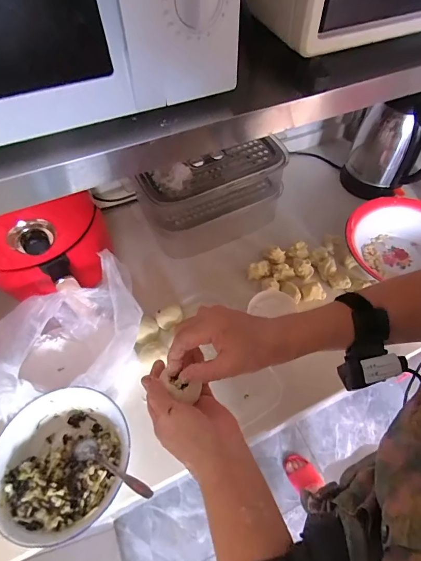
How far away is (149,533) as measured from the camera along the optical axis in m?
1.162

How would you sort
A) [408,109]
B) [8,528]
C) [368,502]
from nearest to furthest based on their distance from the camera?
[368,502], [8,528], [408,109]

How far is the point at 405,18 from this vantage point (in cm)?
35.8

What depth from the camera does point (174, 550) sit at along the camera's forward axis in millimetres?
1143

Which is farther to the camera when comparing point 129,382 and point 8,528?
point 129,382

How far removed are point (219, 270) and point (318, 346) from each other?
0.370 m

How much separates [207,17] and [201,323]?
0.282m

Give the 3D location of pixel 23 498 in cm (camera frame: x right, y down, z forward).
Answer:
(-25.9, 30.2, 47.9)

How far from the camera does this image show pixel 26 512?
470 millimetres

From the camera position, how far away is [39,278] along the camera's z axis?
57.2 centimetres

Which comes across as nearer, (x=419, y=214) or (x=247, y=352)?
(x=247, y=352)

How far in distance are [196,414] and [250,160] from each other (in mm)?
512

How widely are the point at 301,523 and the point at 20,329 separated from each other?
118.5cm

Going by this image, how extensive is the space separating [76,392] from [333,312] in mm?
423

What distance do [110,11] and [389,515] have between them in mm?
449

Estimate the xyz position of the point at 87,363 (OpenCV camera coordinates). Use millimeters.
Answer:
(-225, 153, 625)

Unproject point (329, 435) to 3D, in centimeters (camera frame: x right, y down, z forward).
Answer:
(46.1, 59.8, 127.6)

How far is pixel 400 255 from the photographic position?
719mm

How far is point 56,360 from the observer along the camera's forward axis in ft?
2.001

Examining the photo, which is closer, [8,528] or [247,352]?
[247,352]

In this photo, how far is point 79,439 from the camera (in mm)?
547

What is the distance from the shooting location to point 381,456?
0.325 metres

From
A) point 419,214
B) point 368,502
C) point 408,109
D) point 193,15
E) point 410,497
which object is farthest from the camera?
point 419,214
